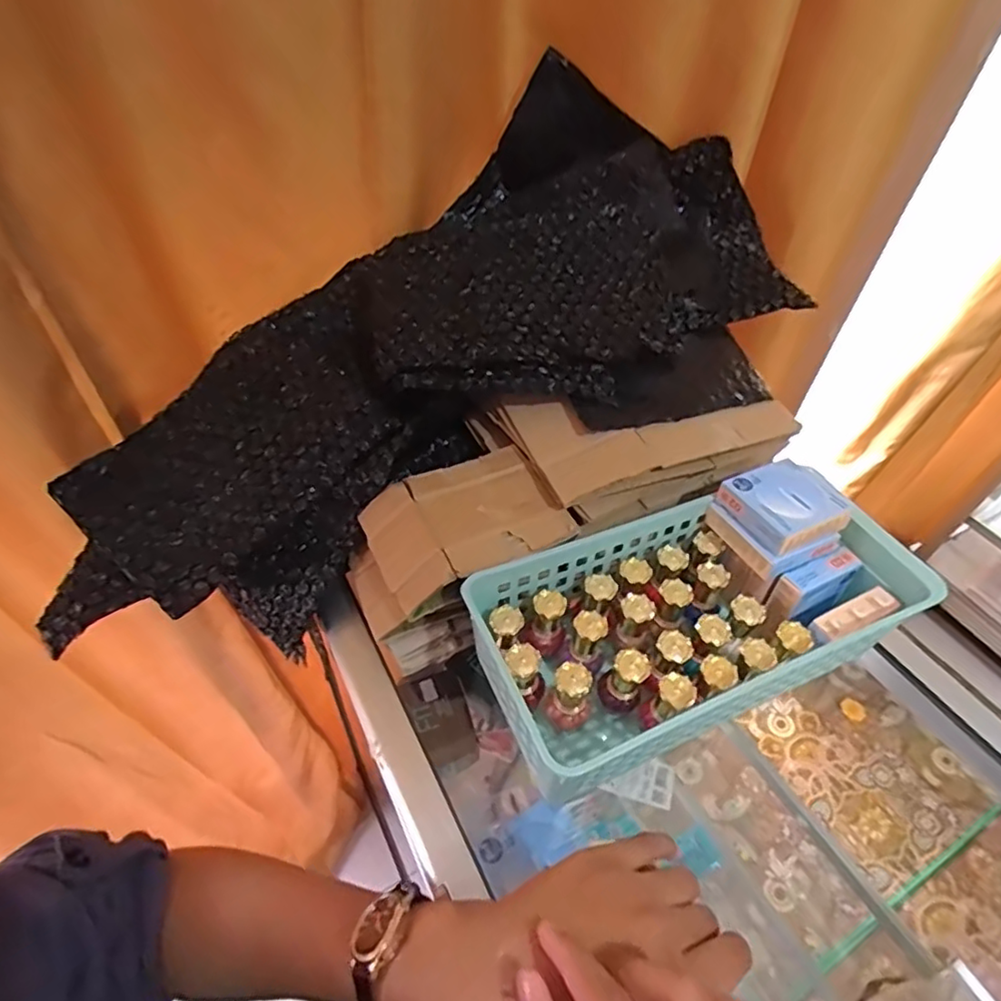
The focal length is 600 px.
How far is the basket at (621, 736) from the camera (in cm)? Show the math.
Endpoints: (531, 775), (937, 573)
True size: about 31.1 cm
Size in the image = sqrt((937 - 531)^2 + (775 - 573)^2) = 453 px
Distance = focal length * true size / size in the image = 600 * 31.1 / 453 = 41.2 cm
